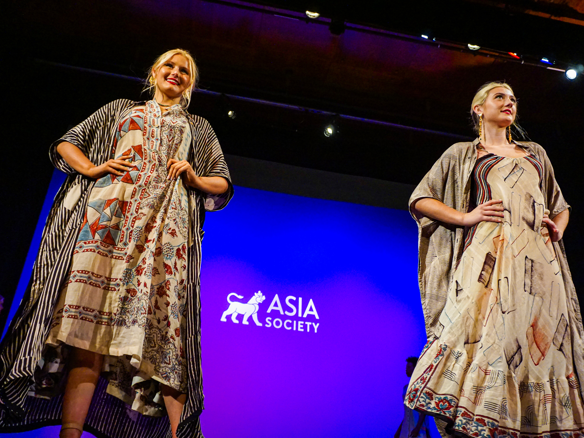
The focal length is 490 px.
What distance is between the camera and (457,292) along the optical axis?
1885 millimetres

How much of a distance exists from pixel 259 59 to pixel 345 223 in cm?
203

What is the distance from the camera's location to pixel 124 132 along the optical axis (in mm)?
2051

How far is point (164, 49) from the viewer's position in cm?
499

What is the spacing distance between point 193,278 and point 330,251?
359cm

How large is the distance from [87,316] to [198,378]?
45 cm

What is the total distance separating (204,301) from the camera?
4.83m

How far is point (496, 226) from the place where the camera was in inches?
76.0

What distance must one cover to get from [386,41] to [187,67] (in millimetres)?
2922

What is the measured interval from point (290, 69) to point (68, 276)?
12.8 feet

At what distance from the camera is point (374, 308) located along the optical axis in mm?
5233

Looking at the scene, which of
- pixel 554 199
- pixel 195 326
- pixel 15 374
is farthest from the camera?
pixel 554 199

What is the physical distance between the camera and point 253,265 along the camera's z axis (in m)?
5.10

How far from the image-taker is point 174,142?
209cm

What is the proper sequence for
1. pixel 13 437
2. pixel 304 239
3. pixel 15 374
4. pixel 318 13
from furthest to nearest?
1. pixel 304 239
2. pixel 13 437
3. pixel 318 13
4. pixel 15 374

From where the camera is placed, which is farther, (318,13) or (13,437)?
(13,437)

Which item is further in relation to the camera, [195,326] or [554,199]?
[554,199]

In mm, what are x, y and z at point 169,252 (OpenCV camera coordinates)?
(-458, 125, 1828)

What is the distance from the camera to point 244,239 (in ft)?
17.2

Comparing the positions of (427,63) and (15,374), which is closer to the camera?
(15,374)

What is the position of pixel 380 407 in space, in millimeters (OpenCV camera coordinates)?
(874, 1877, 4854)

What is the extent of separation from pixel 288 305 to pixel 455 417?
138 inches

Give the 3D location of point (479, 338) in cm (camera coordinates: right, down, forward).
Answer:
(66, 42, 172)
